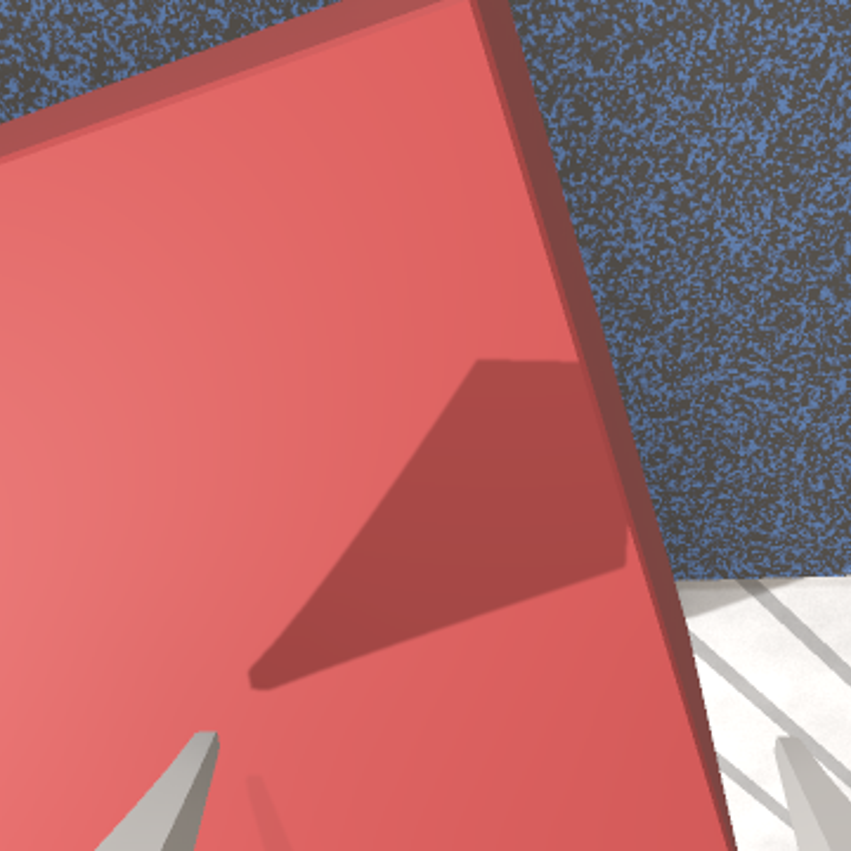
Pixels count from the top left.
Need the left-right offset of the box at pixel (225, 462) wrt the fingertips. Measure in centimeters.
Centering the tool tip on the box at pixel (225, 462) calls for a sideways translation of 4.1cm left.
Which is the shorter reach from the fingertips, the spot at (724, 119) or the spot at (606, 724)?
Of the spot at (724, 119) and the spot at (606, 724), the one with less distance to the fingertips is the spot at (606, 724).
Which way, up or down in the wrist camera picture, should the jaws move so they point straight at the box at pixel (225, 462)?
In the wrist camera frame, the gripper points at the box at pixel (225, 462) by going up.
